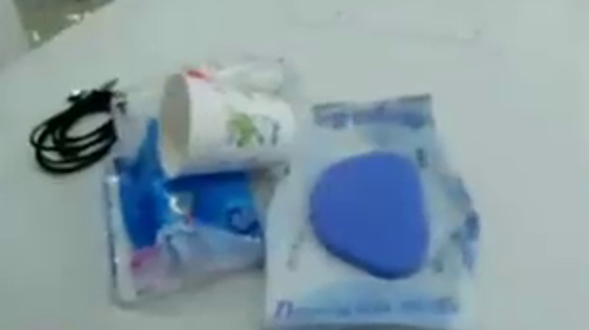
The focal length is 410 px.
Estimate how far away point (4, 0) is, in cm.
151.4
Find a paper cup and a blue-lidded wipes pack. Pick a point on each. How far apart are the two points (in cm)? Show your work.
Paper cup: at (215, 127), depth ≈ 24.6 cm
Blue-lidded wipes pack: at (319, 298), depth ≈ 19.9 cm
Gap across the image ≈ 11.1 cm
Depth gap = 24.6 − 19.9 = 4.7 cm
Distance = √(gap across the image² + depth gap²) = √(11.1² + 4.7²) = 12.1 cm
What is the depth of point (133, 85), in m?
0.431
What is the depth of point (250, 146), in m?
0.263
